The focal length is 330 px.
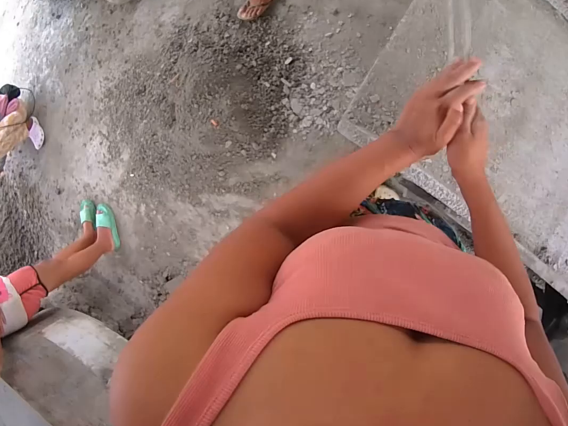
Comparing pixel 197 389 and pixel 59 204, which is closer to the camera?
pixel 197 389

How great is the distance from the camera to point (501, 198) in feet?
1.59

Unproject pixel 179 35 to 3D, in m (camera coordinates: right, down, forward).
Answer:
(-0.503, -0.837, 1.333)

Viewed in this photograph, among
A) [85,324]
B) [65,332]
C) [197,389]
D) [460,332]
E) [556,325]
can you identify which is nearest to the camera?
[197,389]

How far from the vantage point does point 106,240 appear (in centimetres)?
152.5

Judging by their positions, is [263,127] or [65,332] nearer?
[65,332]

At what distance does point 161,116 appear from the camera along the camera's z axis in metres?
1.40

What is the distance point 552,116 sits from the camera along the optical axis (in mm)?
434

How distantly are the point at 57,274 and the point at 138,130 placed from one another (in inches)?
30.35

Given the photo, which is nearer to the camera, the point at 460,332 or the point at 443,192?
the point at 460,332

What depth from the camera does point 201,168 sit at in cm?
137.8

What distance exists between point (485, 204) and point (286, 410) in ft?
1.15

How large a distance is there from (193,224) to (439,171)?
3.846 ft

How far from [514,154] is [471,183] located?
0.20 metres

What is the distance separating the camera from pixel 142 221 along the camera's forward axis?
1.53 meters

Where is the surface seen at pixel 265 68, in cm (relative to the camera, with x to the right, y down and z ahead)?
(-8.4, -61.1, 129.1)

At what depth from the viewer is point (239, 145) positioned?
52.71 inches

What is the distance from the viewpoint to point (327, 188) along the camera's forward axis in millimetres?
407

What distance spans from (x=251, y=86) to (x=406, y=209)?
1.04 meters

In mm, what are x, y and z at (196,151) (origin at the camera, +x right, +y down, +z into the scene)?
(-377, -264, 1355)

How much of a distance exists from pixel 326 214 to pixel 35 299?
118.0cm

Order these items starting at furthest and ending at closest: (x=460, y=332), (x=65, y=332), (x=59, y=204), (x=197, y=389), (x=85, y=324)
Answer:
(x=59, y=204) → (x=85, y=324) → (x=65, y=332) → (x=460, y=332) → (x=197, y=389)

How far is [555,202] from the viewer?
46.3 centimetres
